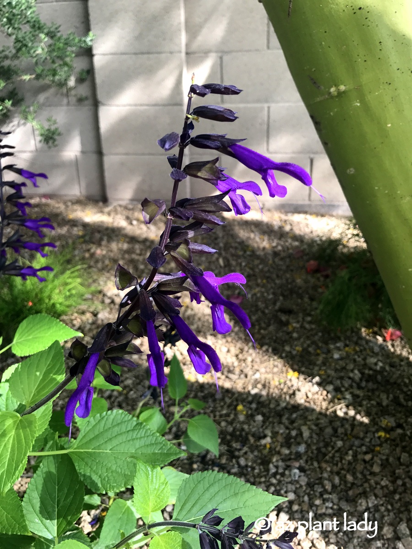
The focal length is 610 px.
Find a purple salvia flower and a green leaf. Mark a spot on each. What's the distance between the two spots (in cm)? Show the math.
Purple salvia flower: pixel (269, 168), depth ≈ 27.7 cm
Green leaf: pixel (117, 450), depth ≈ 30.6 cm
Offset across the image ≈ 15.4 cm
Depth offset = 30.6 - 27.7 = 2.9 cm
Straight-line distance = √(offset across the image² + depth offset²) = √(15.4² + 2.9²) = 15.7 cm
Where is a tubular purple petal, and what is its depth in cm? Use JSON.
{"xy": [82, 392], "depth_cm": 25.9}
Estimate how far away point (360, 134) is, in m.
0.334
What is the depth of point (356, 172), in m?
0.343
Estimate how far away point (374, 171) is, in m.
0.337
